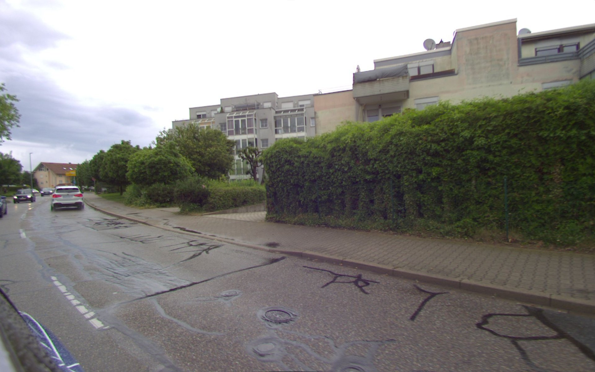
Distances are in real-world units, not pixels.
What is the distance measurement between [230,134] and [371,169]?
3744 cm

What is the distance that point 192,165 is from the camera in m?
28.6

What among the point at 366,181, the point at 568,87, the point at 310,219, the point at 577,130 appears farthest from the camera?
the point at 310,219

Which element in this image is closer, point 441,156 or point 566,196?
point 566,196

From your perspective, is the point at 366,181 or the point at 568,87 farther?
the point at 366,181

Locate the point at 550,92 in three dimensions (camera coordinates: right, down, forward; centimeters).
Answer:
(510, -177, 611)

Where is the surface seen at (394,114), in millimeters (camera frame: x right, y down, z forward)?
(2845, -1927, 8653)

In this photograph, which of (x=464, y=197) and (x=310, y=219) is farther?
(x=310, y=219)

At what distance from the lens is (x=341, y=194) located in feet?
30.5

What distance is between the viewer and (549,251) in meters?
5.64

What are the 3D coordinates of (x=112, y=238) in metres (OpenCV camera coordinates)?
(-5.53, 1.59, 9.49)

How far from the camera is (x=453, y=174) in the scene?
7.27 metres

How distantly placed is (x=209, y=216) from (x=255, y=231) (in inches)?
212

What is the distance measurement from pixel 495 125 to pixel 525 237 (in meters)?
2.31

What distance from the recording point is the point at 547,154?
614 cm

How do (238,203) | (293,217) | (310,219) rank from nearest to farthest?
(310,219)
(293,217)
(238,203)

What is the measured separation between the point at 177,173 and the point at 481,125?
19636 millimetres

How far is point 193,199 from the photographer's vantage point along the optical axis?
49.9 ft

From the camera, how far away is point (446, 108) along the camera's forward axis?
24.8ft

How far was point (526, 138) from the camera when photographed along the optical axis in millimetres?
6323

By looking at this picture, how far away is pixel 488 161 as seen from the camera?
6746mm

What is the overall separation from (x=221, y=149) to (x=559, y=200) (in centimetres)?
2867

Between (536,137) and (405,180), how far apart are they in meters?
2.78
